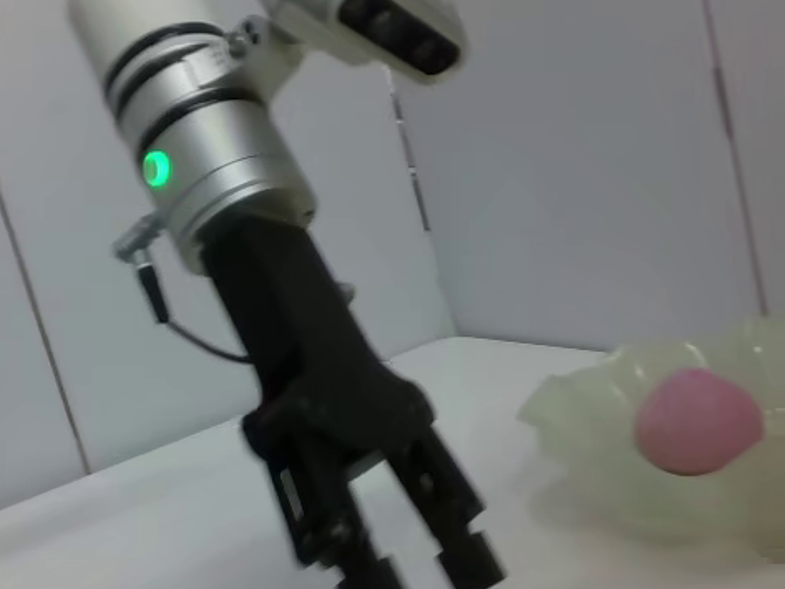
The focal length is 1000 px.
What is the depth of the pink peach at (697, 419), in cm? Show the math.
Real span ~ 6.3 cm
Opposite edges: (646, 456), (742, 388)
Apparent span = sqrt((742 - 646)**2 + (456 - 388)**2) = 118 px
Distance = focal length * real span / apparent span = 1000 * 6.3 / 118 = 53.4 cm
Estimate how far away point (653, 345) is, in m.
0.642
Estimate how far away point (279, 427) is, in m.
0.385
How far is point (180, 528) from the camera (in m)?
0.718
